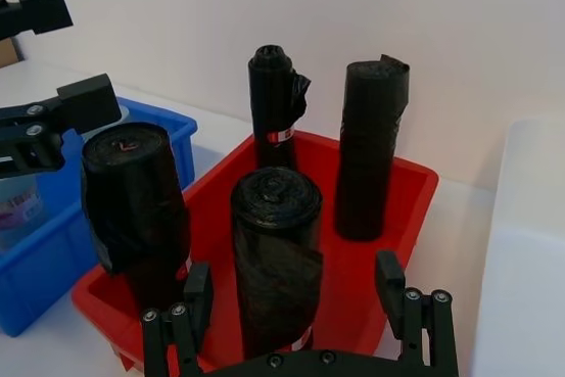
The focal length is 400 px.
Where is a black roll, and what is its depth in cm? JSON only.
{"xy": [375, 85], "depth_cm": 29.0}
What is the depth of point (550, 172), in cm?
34.8
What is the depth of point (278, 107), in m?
0.342
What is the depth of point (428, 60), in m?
0.401
